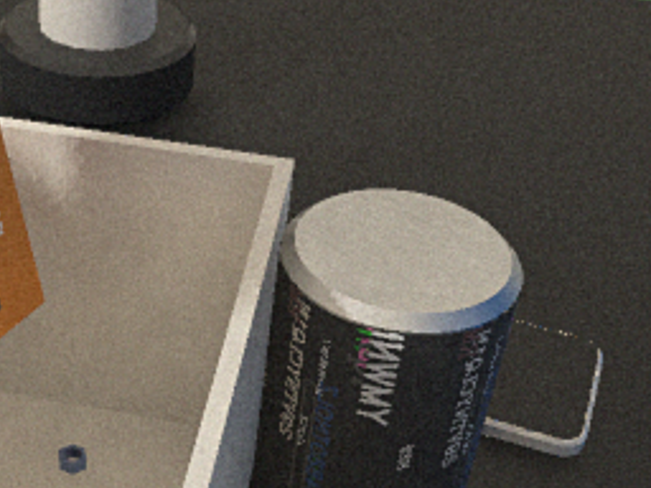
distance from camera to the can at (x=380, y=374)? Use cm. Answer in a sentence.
It's about 36.4 cm away.
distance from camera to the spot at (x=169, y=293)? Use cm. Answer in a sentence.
It's about 42.8 cm away.
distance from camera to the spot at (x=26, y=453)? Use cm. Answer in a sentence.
It's about 43.7 cm away.
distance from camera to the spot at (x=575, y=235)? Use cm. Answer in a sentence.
It's about 60.8 cm away.
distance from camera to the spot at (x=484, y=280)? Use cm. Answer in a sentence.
It's about 37.4 cm away.
